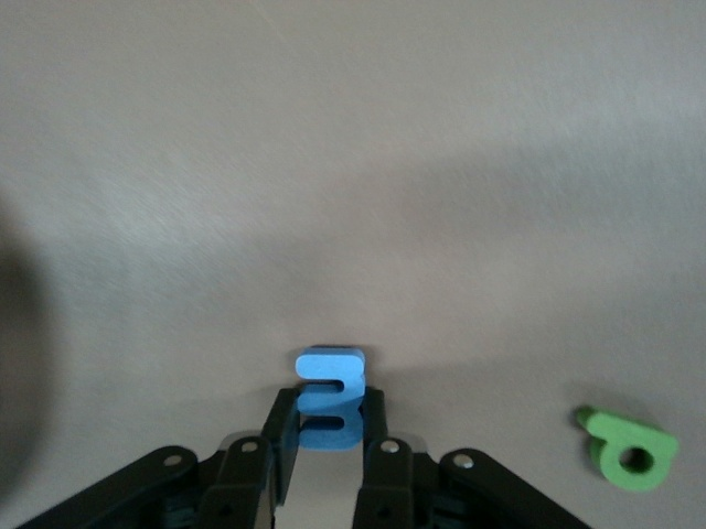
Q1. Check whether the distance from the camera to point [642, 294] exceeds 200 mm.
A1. no

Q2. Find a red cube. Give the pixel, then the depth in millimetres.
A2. I don't see a red cube.

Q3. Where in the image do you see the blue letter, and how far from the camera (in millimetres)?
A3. [330, 399], 150 mm

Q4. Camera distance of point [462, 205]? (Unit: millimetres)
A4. 146 mm

